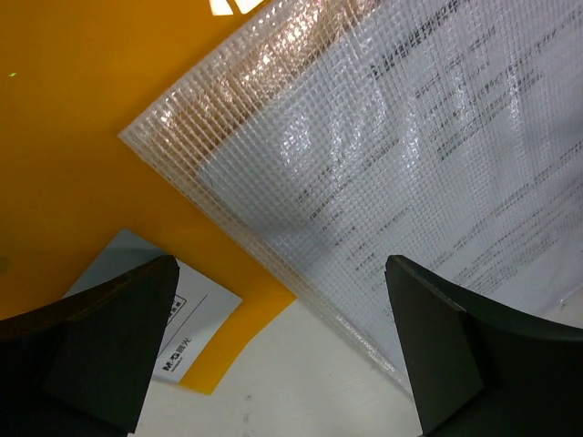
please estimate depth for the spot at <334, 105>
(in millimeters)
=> It's about 142 millimeters away.
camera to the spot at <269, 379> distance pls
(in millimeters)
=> 218 millimeters.
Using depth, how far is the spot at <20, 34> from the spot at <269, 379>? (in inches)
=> Close to 7.9 inches.
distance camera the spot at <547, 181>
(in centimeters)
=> 21.9 centimeters, roughly.
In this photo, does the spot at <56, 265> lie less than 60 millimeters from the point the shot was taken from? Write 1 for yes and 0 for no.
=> 0
